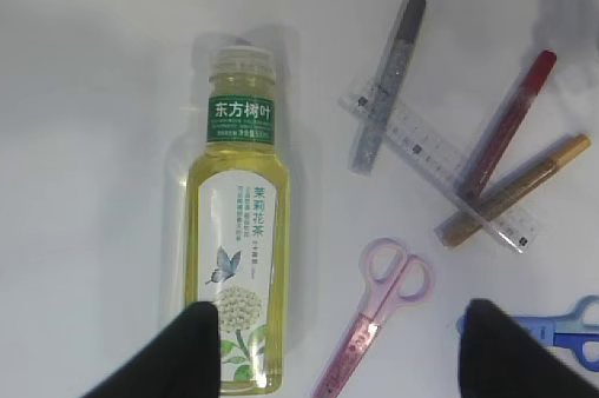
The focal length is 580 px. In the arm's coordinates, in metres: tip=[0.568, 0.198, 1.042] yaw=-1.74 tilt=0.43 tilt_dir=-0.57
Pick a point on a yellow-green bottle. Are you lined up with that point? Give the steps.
Yellow-green bottle: at (237, 186)
Going straight down, the gripper lands at: (269, 259)
Gap right in the picture ≈ -0.018 m
Gap up in the picture ≈ 0.042 m
Picture right, in the arm's axes = (cos(yaw), sin(yaw)) = (cos(-1.74), sin(-1.74)) = (-0.168, -0.986)
Picture up, in the arm's axes = (-sin(yaw), cos(yaw)) = (0.986, -0.168)
Move = gap right × picture right + gap up × picture up = -0.018 × (-0.168, -0.986) + 0.042 × (0.986, -0.168) = (0.044, 0.011) m
Target = tip + move = (0.568, 0.198) + (0.044, 0.011) = (0.612, 0.209) m
Length of the move = √(0.044² + 0.011²) = 0.045 m
Lined up (within 0.02 m)? 0.045 ≥ 0.02, so no
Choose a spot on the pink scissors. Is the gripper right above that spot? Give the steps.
Pink scissors: at (383, 298)
Going straight down, the gripper lands at: (269, 259)
Gap right in the picture ≈ 0.084 m
Gap up in the picture ≈ -0.032 m
Picture right, in the arm's axes = (cos(yaw), sin(yaw)) = (cos(-1.74), sin(-1.74)) = (-0.168, -0.986)
Picture up, in the arm's axes = (-sin(yaw), cos(yaw)) = (0.986, -0.168)
Move = gap right × picture right + gap up × picture up = 0.084 × (-0.168, -0.986) + (-0.032) × (0.986, -0.168) = (-0.046, -0.077) m
Target = tip + move = (0.568, 0.198) + (-0.046, -0.077) = (0.522, 0.121) m
Length of the move = √((-0.046)² + (-0.077)²) = 0.090 m
Lined up (within 0.02 m)? 0.090 ≥ 0.02, so no
